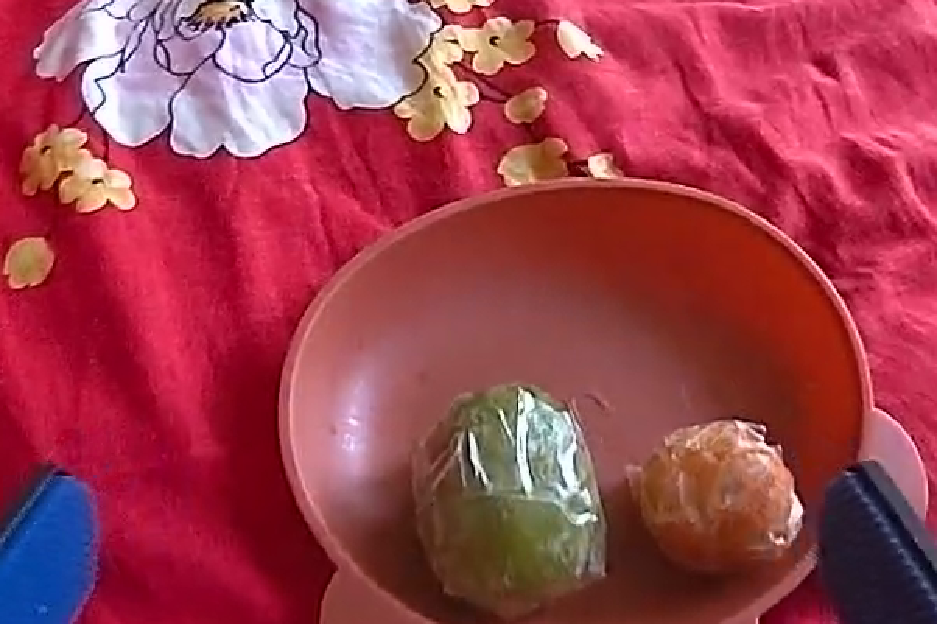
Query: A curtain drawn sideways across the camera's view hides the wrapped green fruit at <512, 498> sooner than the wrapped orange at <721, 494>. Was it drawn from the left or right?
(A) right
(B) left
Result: B
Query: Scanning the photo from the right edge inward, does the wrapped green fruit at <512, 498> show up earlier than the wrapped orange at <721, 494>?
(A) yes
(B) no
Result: B
